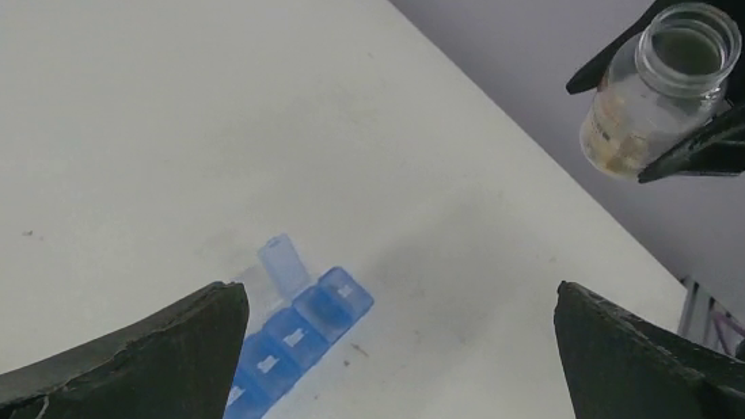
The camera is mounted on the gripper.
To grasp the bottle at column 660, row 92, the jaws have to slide right.
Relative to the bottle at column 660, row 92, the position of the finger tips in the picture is lower.
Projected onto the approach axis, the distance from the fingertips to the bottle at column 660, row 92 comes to 10.5 cm.
